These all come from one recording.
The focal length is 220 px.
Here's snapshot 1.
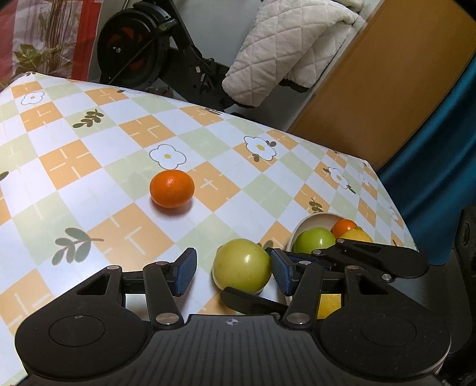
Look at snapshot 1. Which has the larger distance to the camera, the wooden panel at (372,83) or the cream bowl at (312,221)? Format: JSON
{"result": "wooden panel"}
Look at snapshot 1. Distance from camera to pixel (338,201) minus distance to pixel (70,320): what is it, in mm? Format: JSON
{"result_mm": 294}
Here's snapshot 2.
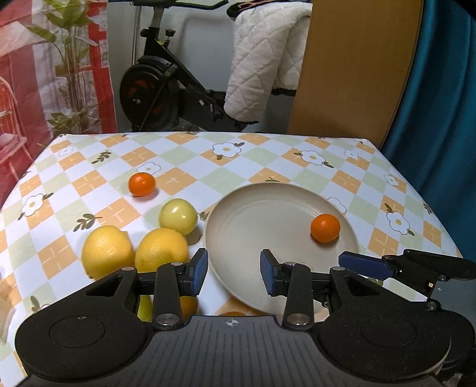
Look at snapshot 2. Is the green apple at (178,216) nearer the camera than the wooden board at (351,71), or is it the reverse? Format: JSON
{"result": "green apple"}
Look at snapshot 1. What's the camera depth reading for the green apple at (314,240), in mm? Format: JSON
{"result_mm": 196}
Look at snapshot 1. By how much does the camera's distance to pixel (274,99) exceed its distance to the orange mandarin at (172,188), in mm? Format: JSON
{"result_mm": 852}
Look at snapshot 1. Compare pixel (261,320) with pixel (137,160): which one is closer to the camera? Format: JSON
{"result": "pixel (261,320)"}
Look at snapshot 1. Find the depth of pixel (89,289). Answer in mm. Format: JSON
{"result_mm": 75}
